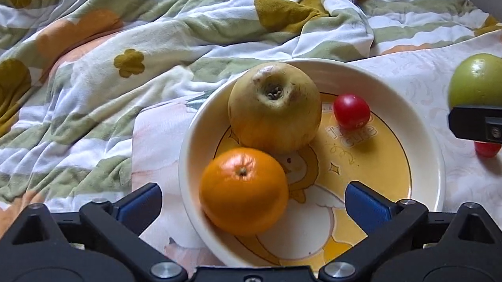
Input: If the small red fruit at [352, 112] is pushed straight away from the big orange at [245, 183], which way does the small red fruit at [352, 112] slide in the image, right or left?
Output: right
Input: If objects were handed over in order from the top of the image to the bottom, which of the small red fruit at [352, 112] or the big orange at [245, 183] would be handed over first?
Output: the small red fruit
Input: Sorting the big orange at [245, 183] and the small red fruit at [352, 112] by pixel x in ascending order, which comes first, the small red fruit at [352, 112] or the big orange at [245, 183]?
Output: the big orange
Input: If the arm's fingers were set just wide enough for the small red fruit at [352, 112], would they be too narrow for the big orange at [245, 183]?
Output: yes
